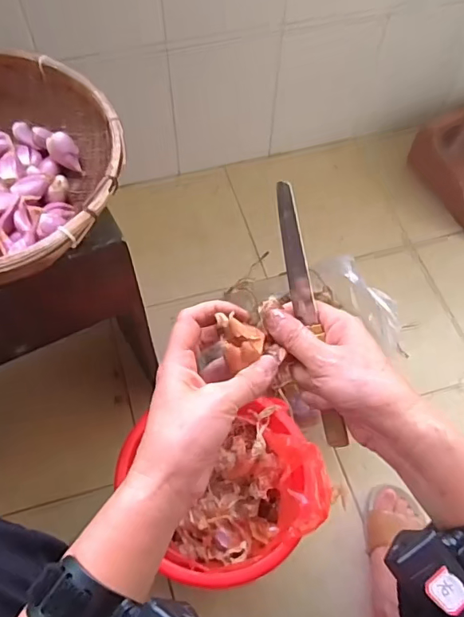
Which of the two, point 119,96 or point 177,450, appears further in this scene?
point 119,96

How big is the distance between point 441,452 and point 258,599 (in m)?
0.52

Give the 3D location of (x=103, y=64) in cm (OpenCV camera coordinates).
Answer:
(-20.8, -38.8, 82.7)

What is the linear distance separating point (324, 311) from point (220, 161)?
78.6cm

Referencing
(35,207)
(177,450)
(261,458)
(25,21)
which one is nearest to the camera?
(177,450)

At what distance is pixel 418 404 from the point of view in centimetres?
30.6

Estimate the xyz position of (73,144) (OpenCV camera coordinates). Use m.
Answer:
(-0.154, -0.157, 0.493)

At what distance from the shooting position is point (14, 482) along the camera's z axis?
744 mm

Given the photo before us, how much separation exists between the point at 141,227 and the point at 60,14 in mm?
358

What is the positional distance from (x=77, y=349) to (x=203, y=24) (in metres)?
0.57

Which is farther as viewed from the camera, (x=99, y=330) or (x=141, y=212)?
(x=141, y=212)

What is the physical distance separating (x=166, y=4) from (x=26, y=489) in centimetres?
77.4

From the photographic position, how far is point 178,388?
0.31 metres

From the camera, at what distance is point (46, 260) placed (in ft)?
1.26

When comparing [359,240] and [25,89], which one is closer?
[25,89]

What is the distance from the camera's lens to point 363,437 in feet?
1.07

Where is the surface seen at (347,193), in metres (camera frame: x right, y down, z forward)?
(0.235, -0.232, 1.040)

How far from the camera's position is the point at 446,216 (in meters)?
1.05

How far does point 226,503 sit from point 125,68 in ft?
2.31

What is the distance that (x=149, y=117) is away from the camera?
93.5 centimetres

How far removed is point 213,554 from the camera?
564 mm

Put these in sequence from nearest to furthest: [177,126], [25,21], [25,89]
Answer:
[25,89] < [25,21] < [177,126]

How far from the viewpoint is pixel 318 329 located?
354 mm
